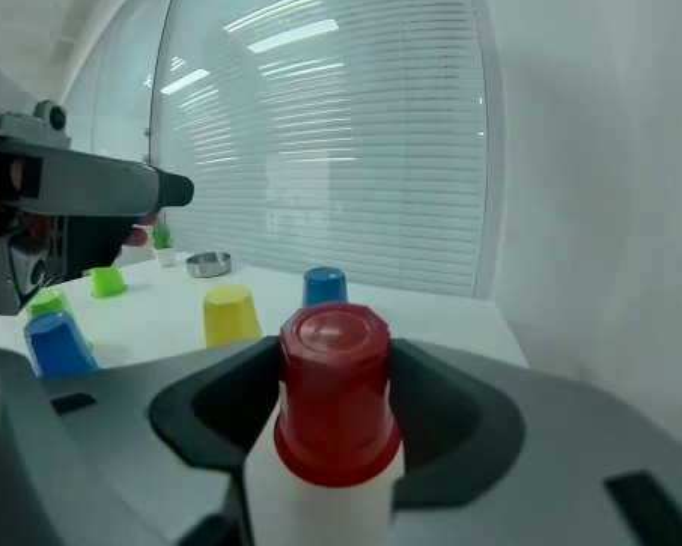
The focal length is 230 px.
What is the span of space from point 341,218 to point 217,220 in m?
0.375

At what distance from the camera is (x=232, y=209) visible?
0.556 meters

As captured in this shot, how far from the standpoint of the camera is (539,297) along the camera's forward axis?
348 mm

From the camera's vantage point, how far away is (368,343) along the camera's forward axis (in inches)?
3.67

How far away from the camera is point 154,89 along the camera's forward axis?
1.692 feet

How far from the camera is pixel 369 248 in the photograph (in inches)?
18.56

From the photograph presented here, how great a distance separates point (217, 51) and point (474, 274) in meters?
0.882

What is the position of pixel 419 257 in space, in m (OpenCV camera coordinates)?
(0.157, -0.027, 0.445)

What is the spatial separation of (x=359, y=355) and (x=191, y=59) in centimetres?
91.7

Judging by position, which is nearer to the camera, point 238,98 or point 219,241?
point 238,98

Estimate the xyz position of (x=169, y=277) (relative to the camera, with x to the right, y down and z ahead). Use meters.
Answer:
(-0.357, 0.022, 0.410)

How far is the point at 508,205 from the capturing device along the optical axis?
1.088 ft

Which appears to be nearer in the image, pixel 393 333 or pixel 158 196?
pixel 158 196

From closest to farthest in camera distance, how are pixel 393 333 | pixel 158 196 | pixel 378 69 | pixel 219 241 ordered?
pixel 158 196 → pixel 393 333 → pixel 378 69 → pixel 219 241

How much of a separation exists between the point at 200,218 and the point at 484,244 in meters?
0.736

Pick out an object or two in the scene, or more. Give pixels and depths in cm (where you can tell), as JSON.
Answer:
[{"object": "blue cup", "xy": [57, 342]}, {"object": "upside-down red cup", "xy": [334, 391], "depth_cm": 8.4}]

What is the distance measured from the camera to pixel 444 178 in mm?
377

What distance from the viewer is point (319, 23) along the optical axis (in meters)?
0.319
